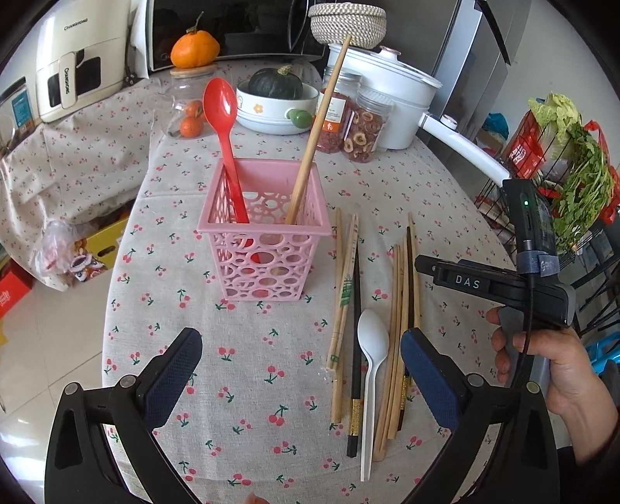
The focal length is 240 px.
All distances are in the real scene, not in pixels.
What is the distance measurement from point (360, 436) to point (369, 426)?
0.01 m

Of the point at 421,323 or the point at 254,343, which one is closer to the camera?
the point at 254,343

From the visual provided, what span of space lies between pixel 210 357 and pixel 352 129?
0.37m

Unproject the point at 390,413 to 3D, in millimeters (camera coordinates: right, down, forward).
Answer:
(75, 129, 163)

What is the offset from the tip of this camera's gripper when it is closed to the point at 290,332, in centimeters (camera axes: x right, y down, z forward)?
(-1.1, 2.6, 6.9)

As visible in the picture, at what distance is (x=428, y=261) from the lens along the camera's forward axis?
20.7cm

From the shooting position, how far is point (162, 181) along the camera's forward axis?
0.886 feet

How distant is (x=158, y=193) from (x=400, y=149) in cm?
46.5

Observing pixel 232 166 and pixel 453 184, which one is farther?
pixel 453 184

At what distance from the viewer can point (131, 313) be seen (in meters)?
0.17

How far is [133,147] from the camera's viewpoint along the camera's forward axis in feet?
1.28

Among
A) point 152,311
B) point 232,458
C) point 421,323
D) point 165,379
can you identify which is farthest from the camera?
point 421,323

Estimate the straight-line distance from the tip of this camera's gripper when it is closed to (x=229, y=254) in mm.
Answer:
67

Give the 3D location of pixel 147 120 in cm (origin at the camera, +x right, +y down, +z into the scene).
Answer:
(-35.3, -31.9, 38.1)

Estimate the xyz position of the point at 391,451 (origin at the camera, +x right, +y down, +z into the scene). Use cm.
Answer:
(7.6, 16.2, 14.5)

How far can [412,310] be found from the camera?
0.23m

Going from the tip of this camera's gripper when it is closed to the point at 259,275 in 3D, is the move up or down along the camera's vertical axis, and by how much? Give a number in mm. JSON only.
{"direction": "up", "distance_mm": 24}

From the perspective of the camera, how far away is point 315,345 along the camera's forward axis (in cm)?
19.6

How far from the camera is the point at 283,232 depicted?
132mm

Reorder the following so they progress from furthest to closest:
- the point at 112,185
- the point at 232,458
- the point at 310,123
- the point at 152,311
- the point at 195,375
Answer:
the point at 112,185 → the point at 310,123 → the point at 152,311 → the point at 195,375 → the point at 232,458

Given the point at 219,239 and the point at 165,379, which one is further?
the point at 219,239

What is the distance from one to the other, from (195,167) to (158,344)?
24.3 cm

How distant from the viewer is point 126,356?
15.3 centimetres

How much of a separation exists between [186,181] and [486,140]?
2.79 meters

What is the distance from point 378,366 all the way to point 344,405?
0.05 metres

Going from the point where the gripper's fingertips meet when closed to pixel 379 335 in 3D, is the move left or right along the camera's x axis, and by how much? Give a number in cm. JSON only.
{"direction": "right", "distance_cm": 6.6}

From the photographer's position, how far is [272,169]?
17.4cm
